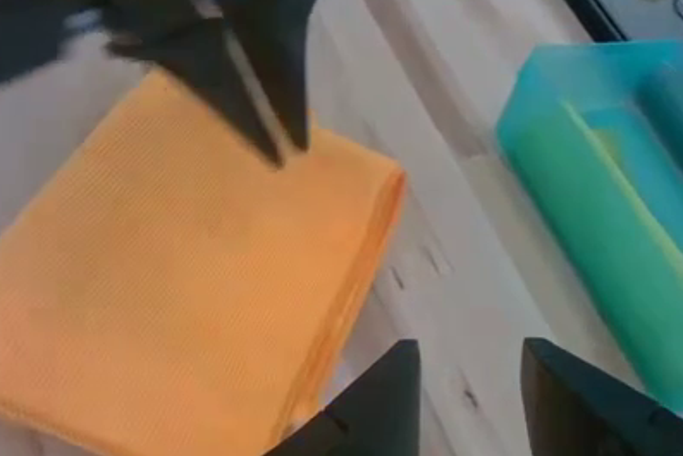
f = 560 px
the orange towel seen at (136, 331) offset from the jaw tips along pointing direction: 0.124 m
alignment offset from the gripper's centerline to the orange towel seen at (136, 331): left by 0.135 m and down by 0.060 m
